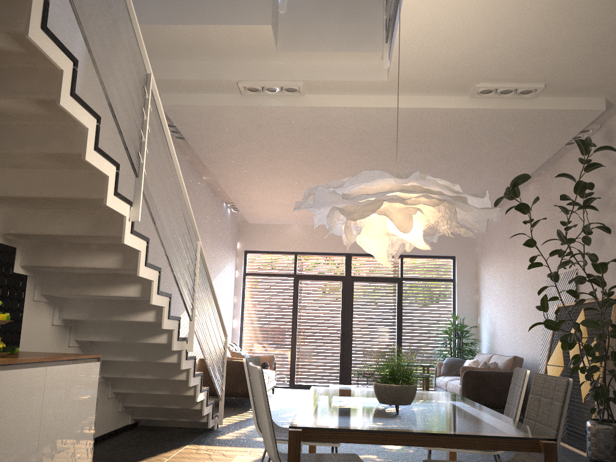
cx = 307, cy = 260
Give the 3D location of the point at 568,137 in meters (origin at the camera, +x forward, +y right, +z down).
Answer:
(6.06, 2.96, -1.40)

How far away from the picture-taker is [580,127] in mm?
5781

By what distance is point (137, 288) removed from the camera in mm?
3920

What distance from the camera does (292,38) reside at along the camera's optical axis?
5.09 m

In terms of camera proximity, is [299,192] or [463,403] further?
[299,192]

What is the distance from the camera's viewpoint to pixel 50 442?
120 inches

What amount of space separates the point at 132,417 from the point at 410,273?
714cm

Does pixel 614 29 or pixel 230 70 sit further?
pixel 230 70

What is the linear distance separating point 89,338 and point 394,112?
3.68 metres

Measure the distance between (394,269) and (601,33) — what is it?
752cm

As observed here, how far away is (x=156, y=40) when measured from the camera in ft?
16.3

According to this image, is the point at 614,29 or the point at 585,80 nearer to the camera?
the point at 614,29

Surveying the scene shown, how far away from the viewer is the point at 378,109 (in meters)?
5.50

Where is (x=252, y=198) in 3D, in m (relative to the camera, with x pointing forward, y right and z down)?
(9.22, -0.95, -1.08)

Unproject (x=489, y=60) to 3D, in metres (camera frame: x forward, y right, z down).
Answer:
(4.72, 1.61, -1.77)

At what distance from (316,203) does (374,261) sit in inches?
347

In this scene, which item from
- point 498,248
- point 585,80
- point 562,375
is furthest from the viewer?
point 498,248

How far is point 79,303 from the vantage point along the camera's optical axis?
13.9ft

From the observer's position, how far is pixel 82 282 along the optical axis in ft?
13.0

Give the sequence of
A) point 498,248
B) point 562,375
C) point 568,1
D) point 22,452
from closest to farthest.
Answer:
point 22,452 < point 568,1 < point 562,375 < point 498,248

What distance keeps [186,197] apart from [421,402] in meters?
2.53

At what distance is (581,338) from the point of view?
194 inches

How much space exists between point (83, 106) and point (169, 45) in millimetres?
2623
